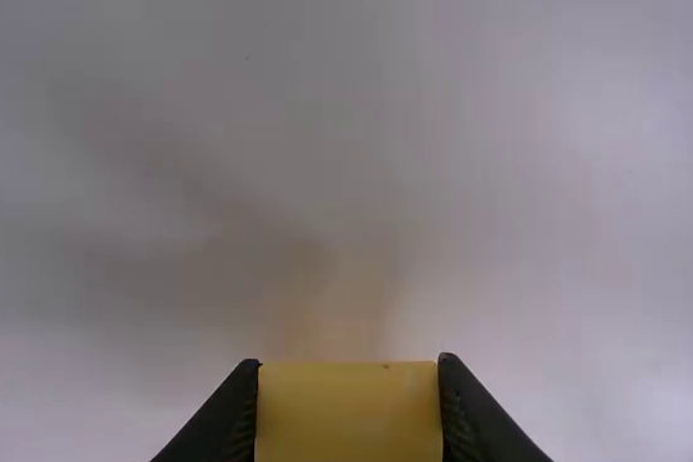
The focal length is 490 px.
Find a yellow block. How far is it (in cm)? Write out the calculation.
Location: (347, 430)
Endpoints: (257, 430), (440, 430)
Apparent span = 440 − 257 = 183 px
True span ≈ 3.1 cm
Distance from the camera = focal length × true span ÷ apparent span = 490 × 3.1 ÷ 183 = 8.3 cm
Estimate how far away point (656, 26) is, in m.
0.09
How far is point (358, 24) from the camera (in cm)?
7.9
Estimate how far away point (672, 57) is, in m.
0.09
